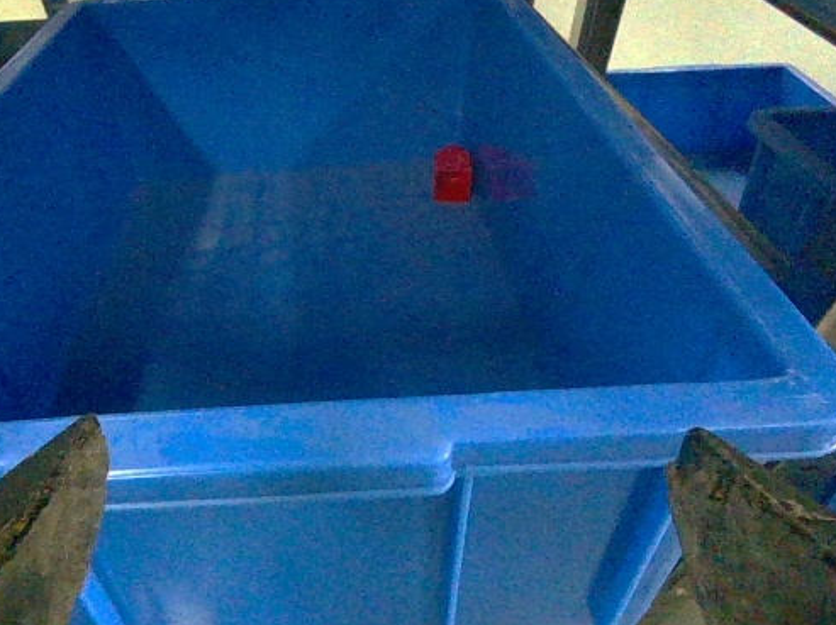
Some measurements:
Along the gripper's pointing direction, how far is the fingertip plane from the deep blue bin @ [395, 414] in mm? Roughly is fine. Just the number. 68
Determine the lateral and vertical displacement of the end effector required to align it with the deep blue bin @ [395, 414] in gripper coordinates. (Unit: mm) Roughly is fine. 9 right / 54 down
